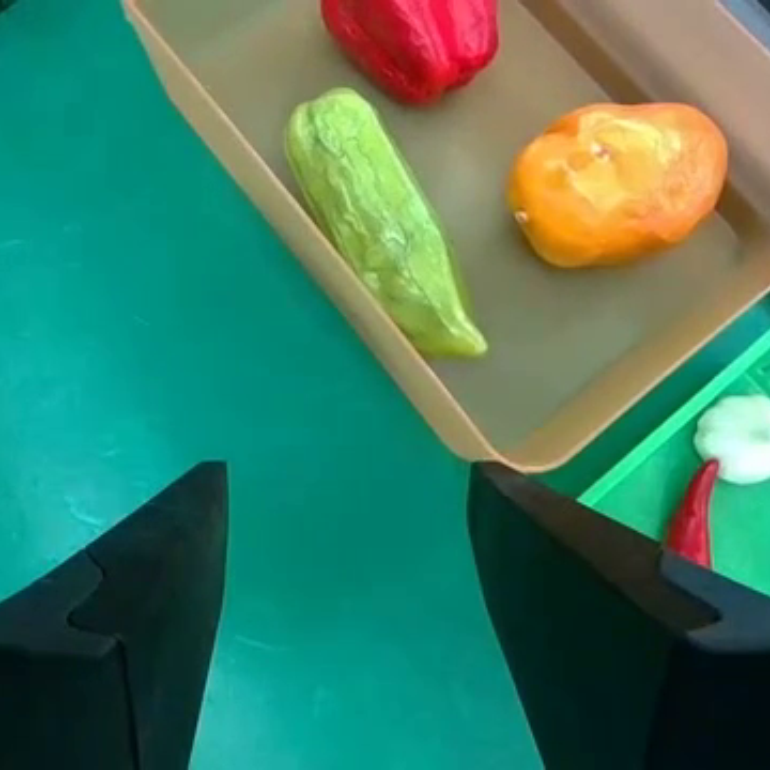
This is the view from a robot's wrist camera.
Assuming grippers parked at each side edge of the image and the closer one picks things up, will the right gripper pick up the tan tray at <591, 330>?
yes
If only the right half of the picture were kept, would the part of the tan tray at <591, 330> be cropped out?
no
